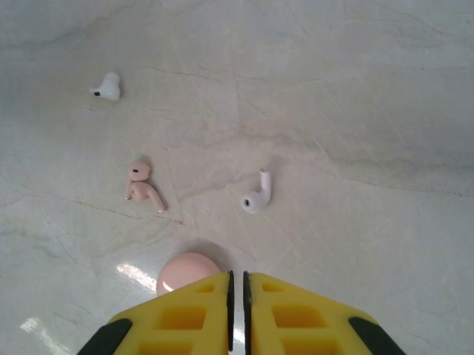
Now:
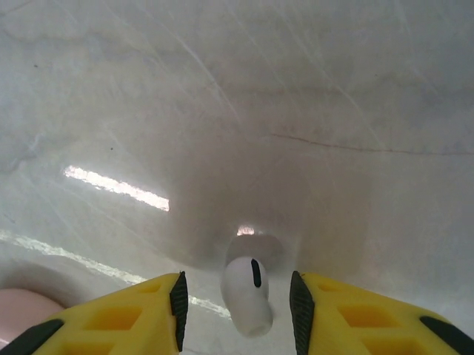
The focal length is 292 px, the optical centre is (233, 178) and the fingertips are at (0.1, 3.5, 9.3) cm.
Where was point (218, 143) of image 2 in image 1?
[325, 181]
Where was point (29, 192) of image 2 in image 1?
[225, 199]
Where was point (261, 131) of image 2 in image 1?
[345, 176]
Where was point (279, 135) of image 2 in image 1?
[352, 179]
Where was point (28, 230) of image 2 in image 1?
[215, 220]
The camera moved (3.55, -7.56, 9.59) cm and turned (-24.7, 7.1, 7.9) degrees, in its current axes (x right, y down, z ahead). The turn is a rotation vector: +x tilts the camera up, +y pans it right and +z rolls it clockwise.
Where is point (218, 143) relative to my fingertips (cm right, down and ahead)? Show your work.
Same point in image 1: (325, 181)
Lens distortion: small
With the camera's turn undone = (325, 181) rotated by (24.7, -7.1, -7.9) degrees = (284, 38)
Disparity in y = 38 − 143 = -105 px
Pixels from centre = 38 − 178 = -140 px
Depth = (focal length × move down − pixels from centre × move ahead) ÷ disparity = (292 × (-7.56) − (-140) × 9.59) ÷ (-105) = (-2207.52 − (-1342.6)) ÷ (-105) = -864.92 ÷ (-105) = 8.2 cm
Right of the camera = (x − centre x) × depth ÷ focal length = (218 − 233) × 8.2 ÷ 292 = -0.4 cm
Down from the camera = (y − centre y) × depth ÷ focal length = (143 − 178) × 8.2 ÷ 292 = -1.0 cm
Offset = (right, down, depth) − fingertips = (-0.4, -1.0, 8.2) − (0.1, 3.5, 9.3) = (-0.5, -4.5, -1.1) cm
Between the fingers? no
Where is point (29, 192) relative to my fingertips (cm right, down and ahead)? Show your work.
Same point in image 1: (225, 199)
Lens distortion: small
With the camera's turn undone = (225, 199) rotated by (24.7, -7.1, -7.9) degrees = (180, 72)
Disparity in x = 180 − 29 = 151 px
Pixels from centre = 180 − 233 = -53 px
Depth = (focal length × move right − pixels from centre × move ahead) ÷ disparity = (292 × 3.55 − (-53) × 9.59) ÷ 151 = (1036.6 − (-508.27)) ÷ 151 = 1544.87 ÷ 151 = 10.2 cm
Right of the camera = (x − centre x) × depth ÷ focal length = (29 − 233) × 10.2 ÷ 292 = -7.1 cm
Down from the camera = (y − centre y) × depth ÷ focal length = (192 − 178) × 10.2 ÷ 292 = 0.5 cm
Offset = (right, down, depth) − fingertips = (-7.1, 0.5, 10.2) − (0.1, 3.5, 9.3) = (-7.2, -3.0, 0.9) cm
Between the fingers? no
